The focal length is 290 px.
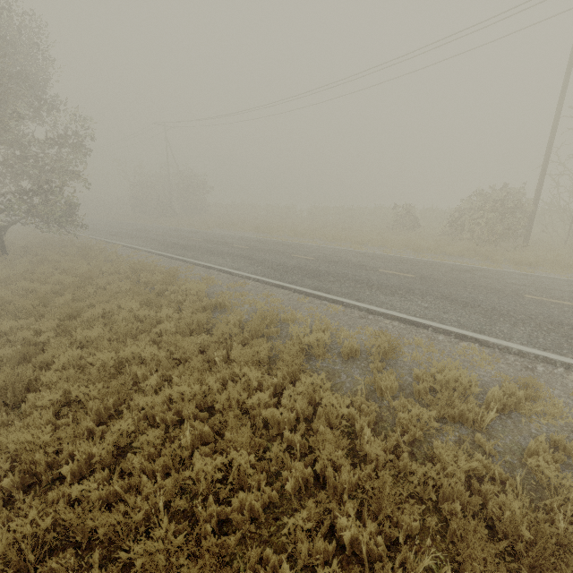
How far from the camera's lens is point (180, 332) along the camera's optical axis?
8.00m

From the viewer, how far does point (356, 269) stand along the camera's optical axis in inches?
502

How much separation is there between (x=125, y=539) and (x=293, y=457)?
2.31m

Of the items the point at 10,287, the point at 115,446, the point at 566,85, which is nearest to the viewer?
the point at 115,446

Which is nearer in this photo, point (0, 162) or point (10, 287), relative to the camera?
point (10, 287)

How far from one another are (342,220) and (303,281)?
2034 centimetres

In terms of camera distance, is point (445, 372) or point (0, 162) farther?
point (0, 162)

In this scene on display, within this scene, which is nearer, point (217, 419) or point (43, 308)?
point (217, 419)

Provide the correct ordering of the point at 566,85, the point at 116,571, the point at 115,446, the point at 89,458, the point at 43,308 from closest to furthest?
the point at 116,571, the point at 89,458, the point at 115,446, the point at 43,308, the point at 566,85

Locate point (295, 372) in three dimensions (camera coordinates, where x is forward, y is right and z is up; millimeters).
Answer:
(6113, 181, -1824)

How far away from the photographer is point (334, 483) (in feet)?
12.6

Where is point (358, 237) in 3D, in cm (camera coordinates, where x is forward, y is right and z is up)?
(1920, 483, 327)

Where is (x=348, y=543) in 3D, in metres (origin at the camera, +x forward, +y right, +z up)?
(3.28, 0.71, -2.93)

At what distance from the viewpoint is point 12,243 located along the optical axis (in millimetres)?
21281

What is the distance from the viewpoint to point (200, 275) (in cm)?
1349

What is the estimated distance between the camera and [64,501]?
3730 millimetres

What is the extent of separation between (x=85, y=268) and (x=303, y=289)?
10700 mm

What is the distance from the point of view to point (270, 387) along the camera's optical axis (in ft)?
18.8

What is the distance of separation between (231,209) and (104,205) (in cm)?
3207

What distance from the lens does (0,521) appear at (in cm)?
348

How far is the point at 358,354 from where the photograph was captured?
6.70m
